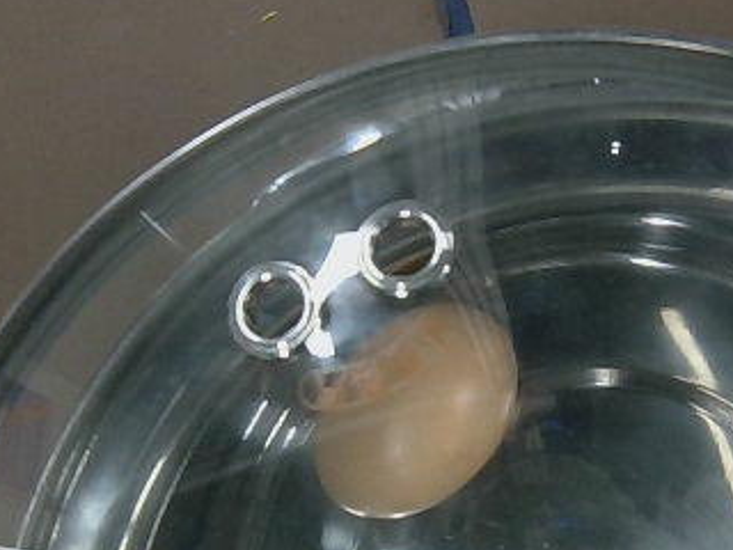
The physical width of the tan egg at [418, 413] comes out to 5.7 centimeters.
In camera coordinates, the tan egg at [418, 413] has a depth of 25.5 centimeters.
